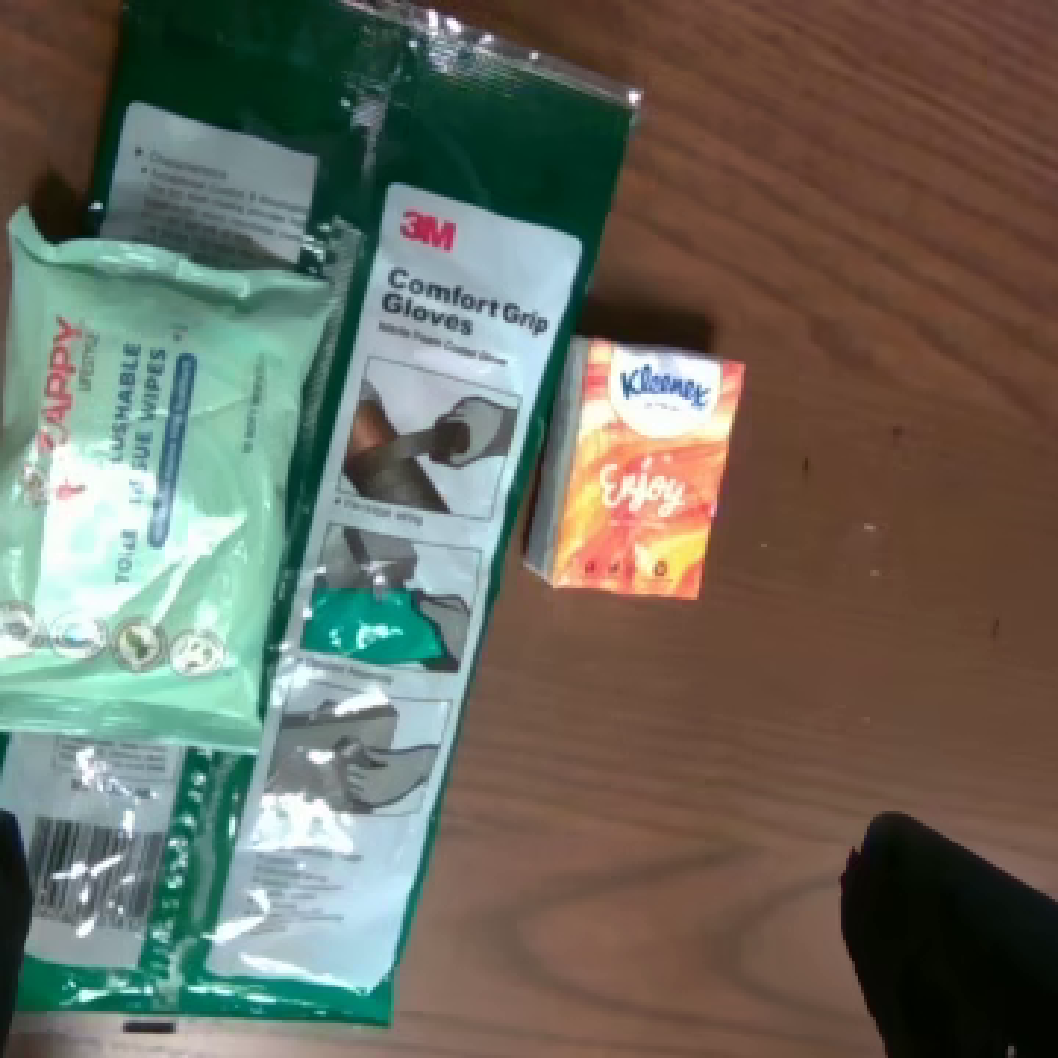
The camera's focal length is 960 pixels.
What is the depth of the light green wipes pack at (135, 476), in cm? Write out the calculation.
True size ≈ 12.4 cm
Endpoints: (91, 733), (175, 252)
Apparent size = √((175 − 91)² + (733 − 252)²) = 488 px
Distance = focal length × true size / apparent size = 960 × 12.4 / 488 = 24.4 cm
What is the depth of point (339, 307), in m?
0.254
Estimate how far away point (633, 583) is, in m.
0.286
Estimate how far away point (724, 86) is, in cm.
28.8
